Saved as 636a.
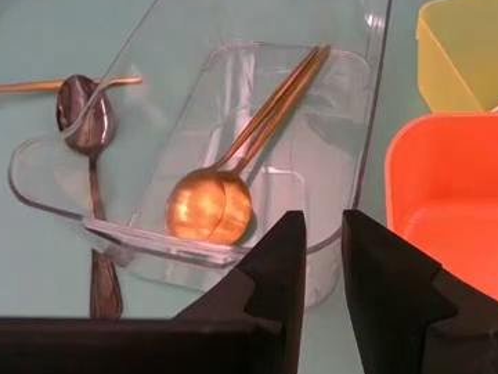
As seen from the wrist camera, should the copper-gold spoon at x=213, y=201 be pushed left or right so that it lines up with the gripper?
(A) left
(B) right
(B) right
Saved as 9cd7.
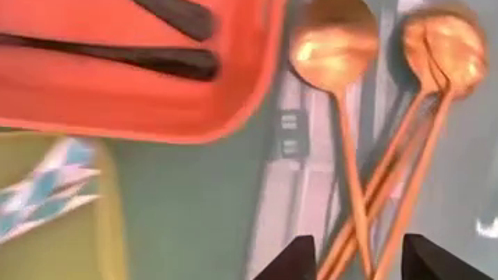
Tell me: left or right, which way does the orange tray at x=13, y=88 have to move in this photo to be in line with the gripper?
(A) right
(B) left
(A) right
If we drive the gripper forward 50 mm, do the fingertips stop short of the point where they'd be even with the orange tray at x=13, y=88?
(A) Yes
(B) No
(A) Yes
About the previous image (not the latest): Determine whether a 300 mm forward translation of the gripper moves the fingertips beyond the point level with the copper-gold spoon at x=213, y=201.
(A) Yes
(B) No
(A) Yes
